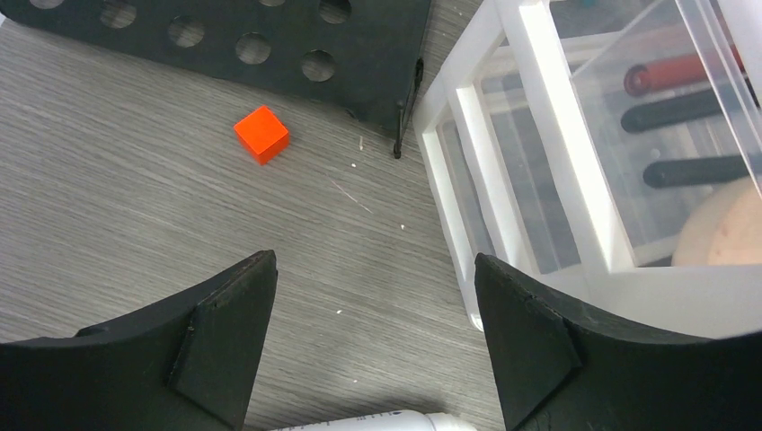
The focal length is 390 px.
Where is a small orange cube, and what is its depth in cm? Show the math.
Location: (261, 129)
Edges: (247, 116), (278, 153)
Size in pixels = sqrt((278 - 247)**2 + (153 - 116)**2) = 48 px
Actual size ~ 3.0 cm
Depth = focal length * actual size / size in pixels = 390 * 3.0 / 48 = 24.4 cm
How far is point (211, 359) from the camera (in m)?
0.09
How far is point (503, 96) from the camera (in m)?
0.19
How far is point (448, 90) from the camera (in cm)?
22.1
